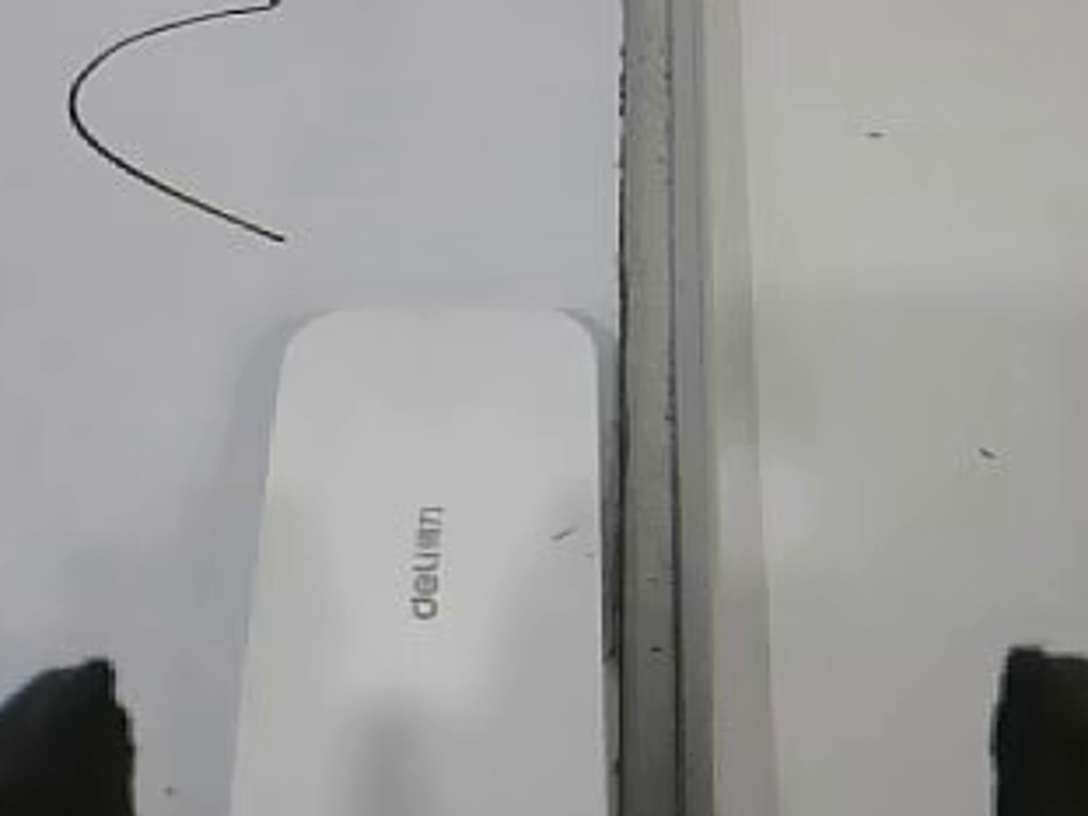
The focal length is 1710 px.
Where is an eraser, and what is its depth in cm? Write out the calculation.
Location: (428, 635)
Opposite edges: (246, 647), (606, 647)
Span in pixels = 606 - 246 = 360 px
Real span ≈ 6.1 cm
Distance = focal length * real span / span in pixels = 1710 * 6.1 / 360 = 29.0 cm
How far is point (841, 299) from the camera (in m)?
0.385
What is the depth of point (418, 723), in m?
0.284
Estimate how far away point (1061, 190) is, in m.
0.403
